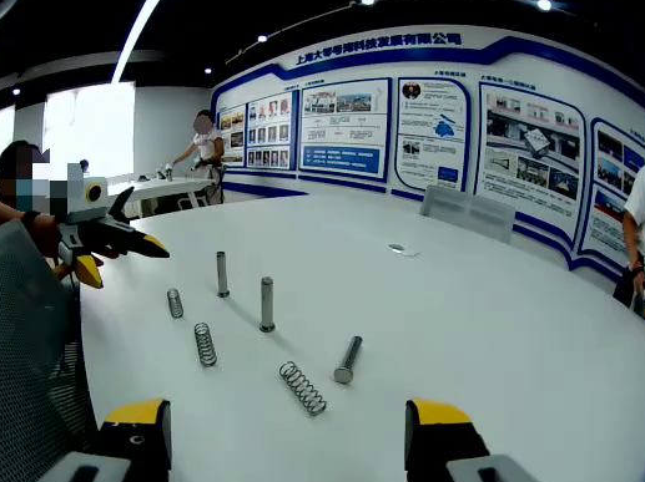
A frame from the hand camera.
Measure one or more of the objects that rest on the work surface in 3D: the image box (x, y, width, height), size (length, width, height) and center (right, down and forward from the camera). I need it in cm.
- metal pin: [334, 336, 28, 48]; [5.0, 1.5, 1.6]; [2.6, 10.6, 21.9] cm

